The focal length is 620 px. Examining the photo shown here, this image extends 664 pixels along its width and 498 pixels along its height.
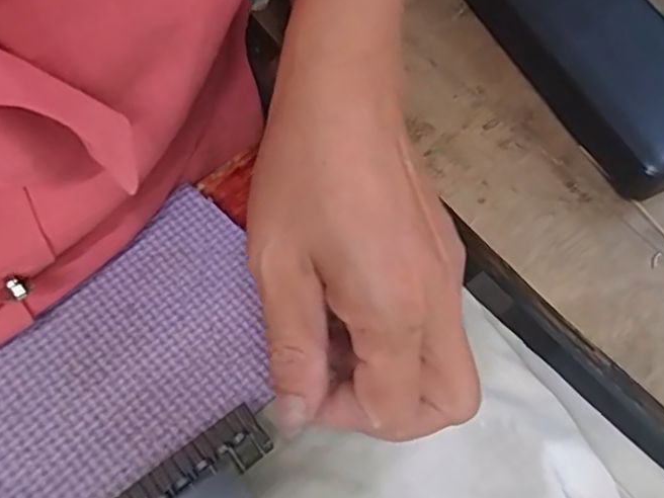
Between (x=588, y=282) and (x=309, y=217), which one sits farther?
(x=588, y=282)

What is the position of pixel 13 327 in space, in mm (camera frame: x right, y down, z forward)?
(-113, 27, 246)

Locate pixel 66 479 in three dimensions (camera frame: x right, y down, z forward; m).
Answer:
(-0.089, 0.078, 0.237)

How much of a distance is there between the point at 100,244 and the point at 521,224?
169 millimetres

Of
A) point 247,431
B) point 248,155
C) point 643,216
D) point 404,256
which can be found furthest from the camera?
point 248,155

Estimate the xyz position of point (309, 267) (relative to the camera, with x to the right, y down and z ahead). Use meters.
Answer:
(-0.006, 0.005, 0.196)

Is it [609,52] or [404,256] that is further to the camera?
[609,52]

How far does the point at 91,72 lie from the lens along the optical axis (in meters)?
0.198

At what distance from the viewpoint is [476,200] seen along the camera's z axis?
0.258 meters

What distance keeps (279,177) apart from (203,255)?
8.9 centimetres

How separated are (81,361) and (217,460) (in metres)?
0.068

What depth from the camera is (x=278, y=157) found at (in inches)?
7.90

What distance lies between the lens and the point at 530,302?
24.7cm

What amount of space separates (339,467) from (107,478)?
0.080m

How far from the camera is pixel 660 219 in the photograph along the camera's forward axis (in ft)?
0.838

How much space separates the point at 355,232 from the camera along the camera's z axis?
18.7 centimetres

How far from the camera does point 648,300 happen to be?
9.36 inches

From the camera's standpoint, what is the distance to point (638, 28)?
0.276m

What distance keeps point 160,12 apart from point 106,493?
163mm

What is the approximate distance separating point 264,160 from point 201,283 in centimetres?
8.3

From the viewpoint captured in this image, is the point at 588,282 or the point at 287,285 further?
the point at 588,282

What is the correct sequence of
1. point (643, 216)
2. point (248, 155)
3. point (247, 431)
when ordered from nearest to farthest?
point (247, 431)
point (643, 216)
point (248, 155)

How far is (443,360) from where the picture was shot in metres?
0.204
